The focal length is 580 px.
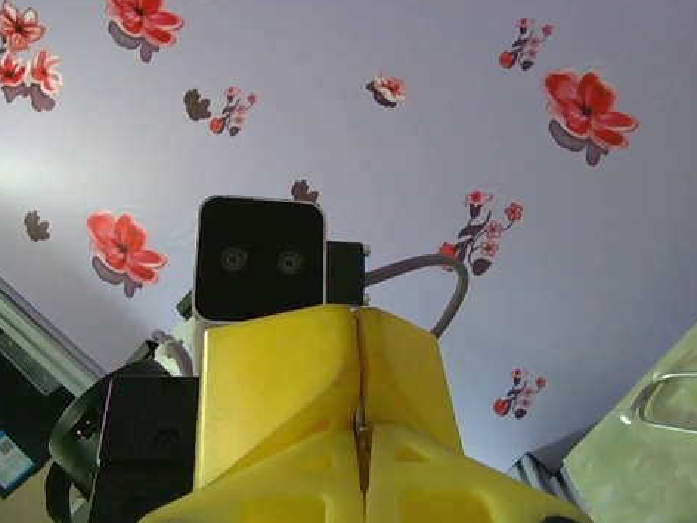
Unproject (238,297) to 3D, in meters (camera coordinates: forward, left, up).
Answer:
(0.182, 0.035, -0.011)

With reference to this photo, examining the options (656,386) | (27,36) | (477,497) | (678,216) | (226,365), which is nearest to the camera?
(477,497)

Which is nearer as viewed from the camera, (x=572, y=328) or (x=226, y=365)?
(x=226, y=365)

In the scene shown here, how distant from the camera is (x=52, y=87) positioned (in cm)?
73.2

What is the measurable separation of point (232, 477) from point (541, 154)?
654 mm

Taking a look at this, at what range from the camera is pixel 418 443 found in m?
0.08

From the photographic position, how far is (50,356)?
739mm

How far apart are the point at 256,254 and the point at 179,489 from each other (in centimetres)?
7.2

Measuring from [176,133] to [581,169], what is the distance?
49.4cm

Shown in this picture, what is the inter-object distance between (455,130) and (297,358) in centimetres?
61.9

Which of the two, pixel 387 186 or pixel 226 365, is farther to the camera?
pixel 387 186

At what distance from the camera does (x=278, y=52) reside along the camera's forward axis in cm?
69.3

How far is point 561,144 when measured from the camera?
0.66 meters

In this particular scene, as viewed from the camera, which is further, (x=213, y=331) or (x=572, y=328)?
(x=572, y=328)

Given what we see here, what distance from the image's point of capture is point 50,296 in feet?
2.49

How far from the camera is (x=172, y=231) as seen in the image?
73.1 centimetres

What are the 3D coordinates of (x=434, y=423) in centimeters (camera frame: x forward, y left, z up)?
(10.0, -1.5, -2.8)

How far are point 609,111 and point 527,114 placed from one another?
0.09 meters

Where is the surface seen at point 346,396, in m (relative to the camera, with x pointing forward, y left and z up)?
(0.090, 0.000, -0.021)

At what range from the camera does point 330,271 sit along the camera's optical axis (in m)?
0.19

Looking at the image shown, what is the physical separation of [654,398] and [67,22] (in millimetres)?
811

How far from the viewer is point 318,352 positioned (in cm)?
9.4

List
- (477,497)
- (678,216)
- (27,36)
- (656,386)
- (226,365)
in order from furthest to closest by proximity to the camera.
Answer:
(27,36) > (678,216) > (656,386) > (226,365) > (477,497)
